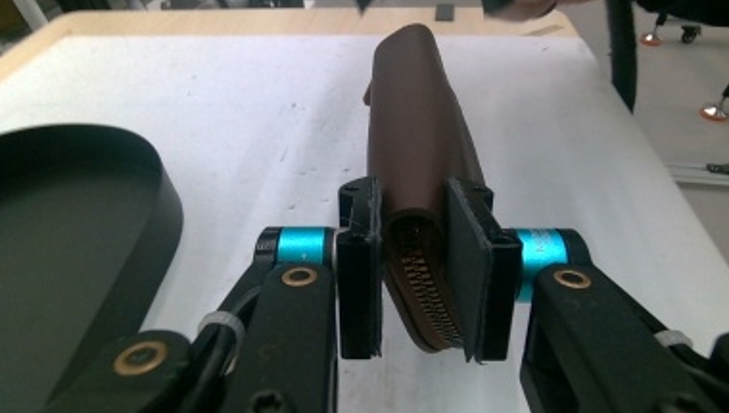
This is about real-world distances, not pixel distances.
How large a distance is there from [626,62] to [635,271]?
0.196 meters

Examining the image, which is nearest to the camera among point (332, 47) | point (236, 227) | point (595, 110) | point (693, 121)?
point (236, 227)

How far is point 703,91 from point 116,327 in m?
1.864

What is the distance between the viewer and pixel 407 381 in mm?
167

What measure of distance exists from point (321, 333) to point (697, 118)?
5.578 ft

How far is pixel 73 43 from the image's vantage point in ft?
1.339

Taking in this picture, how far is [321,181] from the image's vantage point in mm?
252

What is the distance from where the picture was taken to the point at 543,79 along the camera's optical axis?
0.324 m

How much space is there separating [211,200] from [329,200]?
69 mm

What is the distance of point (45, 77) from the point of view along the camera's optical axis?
0.362 metres

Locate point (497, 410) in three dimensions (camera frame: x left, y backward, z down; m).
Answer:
(-0.051, -0.157, 0.078)

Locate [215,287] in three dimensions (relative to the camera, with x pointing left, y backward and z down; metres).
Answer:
(0.072, -0.204, 0.039)

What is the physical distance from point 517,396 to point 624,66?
278 mm

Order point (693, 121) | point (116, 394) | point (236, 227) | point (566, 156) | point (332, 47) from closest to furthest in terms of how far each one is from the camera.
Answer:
point (116, 394) → point (236, 227) → point (566, 156) → point (332, 47) → point (693, 121)

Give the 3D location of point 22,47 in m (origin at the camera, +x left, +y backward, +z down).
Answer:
(0.349, -0.434, -0.163)

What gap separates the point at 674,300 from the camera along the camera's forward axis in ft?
0.608

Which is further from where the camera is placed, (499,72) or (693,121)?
(693,121)

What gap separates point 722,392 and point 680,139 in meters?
1.543

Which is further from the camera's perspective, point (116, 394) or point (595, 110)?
point (595, 110)

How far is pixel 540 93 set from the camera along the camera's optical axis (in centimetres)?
31.0

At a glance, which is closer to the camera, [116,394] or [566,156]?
[116,394]

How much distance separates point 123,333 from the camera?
0.178m

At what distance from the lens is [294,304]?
0.065 m
